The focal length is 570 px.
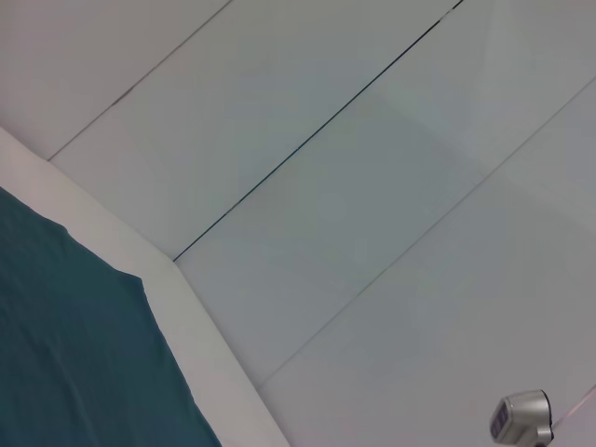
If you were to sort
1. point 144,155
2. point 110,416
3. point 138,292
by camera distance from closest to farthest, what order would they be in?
point 110,416
point 138,292
point 144,155

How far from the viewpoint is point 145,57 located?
98.5 cm

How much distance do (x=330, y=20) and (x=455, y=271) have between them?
0.55m

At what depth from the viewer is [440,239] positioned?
41.40 inches

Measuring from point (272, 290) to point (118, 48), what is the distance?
530 millimetres

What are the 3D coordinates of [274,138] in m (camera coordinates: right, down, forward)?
(-0.039, -0.194, 1.236)

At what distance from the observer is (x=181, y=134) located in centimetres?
110.7

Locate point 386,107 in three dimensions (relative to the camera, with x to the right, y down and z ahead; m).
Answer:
(0.204, -0.261, 1.237)

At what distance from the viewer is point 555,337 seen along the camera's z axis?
89.5cm

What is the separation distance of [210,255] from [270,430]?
0.45 m

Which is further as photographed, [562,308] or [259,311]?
[259,311]

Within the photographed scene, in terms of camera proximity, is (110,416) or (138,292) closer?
(110,416)

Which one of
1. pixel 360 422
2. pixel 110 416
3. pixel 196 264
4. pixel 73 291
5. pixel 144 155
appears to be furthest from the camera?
pixel 196 264

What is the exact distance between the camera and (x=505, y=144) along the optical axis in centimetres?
108.7

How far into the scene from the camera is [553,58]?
1131 mm

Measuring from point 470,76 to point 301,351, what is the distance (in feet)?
2.17

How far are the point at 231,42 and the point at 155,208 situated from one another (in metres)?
0.37

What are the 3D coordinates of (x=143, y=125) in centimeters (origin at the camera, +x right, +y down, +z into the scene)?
(-27.4, -18.9, 105.4)

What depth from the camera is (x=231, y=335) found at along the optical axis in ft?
3.72

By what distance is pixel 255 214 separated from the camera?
1.26m

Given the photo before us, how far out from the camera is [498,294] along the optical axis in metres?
0.96

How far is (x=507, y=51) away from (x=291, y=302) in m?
0.68
